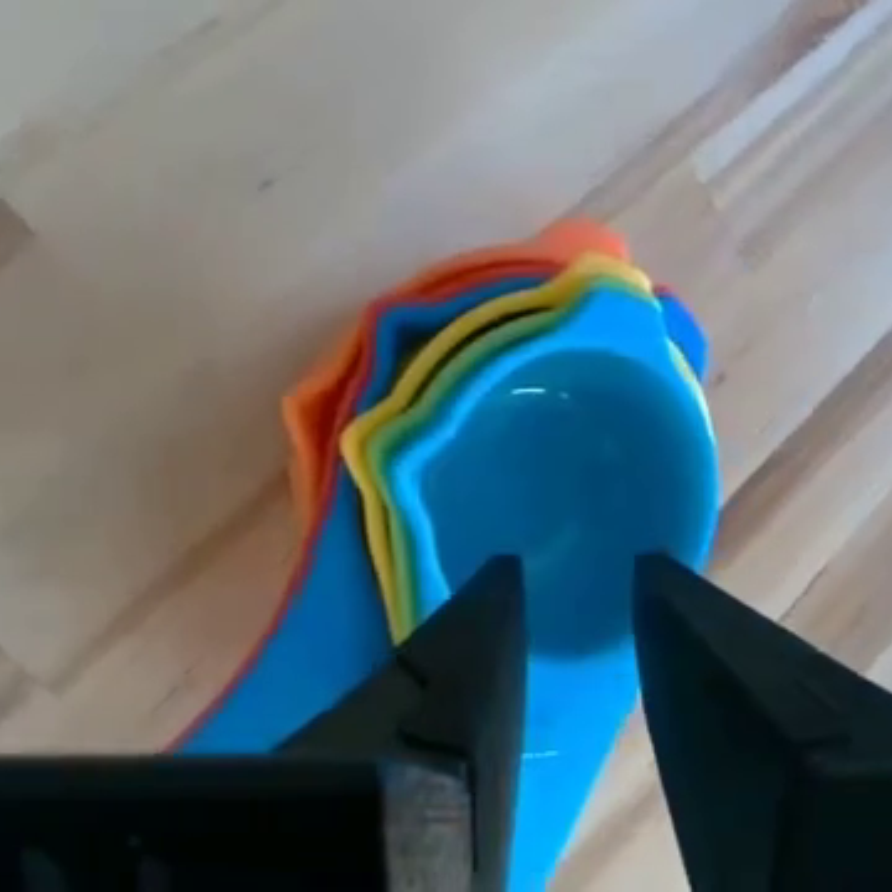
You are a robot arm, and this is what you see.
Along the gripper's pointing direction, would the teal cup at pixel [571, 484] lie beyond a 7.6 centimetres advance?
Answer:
No
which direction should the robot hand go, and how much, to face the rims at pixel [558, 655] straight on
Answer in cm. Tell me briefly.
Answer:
You'd go 0.2 centimetres left and 2.9 centimetres down.
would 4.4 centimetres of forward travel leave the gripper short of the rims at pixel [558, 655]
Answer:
No
